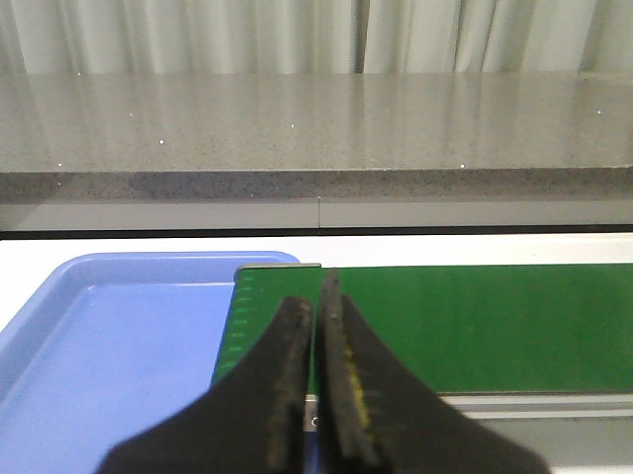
I'd like the distance from the camera to the blue tray at (100,346). I need it in centimeters.

45.6

The spot at pixel (228,187) is less than 100 centimetres from camera, true?

yes

depth check: the spot at pixel (462,298) vs the spot at pixel (472,425), which is farther

spot at pixel (462,298)

